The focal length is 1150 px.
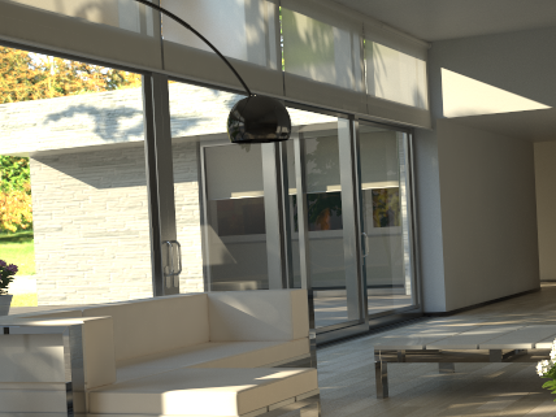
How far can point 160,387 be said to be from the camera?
4.57 m

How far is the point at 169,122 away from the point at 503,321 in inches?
206

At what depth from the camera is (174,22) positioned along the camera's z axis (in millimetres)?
7816

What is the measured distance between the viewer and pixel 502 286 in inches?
591

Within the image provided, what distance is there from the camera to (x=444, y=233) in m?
12.9

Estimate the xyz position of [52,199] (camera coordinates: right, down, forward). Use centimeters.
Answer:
(-128, -5, 657)

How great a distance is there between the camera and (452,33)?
12339 mm

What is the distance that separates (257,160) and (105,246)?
2.24 meters

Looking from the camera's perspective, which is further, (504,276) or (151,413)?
(504,276)

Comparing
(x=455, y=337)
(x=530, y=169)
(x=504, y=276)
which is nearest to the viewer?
(x=455, y=337)

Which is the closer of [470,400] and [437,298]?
[470,400]

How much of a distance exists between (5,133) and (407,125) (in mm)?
6481

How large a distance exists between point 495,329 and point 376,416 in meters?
1.60

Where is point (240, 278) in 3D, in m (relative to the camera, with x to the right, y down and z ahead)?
(-0.28, 0.53, 8.60)

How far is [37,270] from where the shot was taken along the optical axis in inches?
252

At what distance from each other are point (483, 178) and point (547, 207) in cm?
543

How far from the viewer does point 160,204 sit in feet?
24.8

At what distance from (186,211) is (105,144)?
102 centimetres

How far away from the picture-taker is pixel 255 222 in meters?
8.88

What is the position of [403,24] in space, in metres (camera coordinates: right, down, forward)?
(1.26, -1.85, 11.67)

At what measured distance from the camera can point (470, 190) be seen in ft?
45.6

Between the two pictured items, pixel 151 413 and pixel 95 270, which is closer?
pixel 151 413

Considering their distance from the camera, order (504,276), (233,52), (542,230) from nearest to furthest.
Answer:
(233,52)
(504,276)
(542,230)
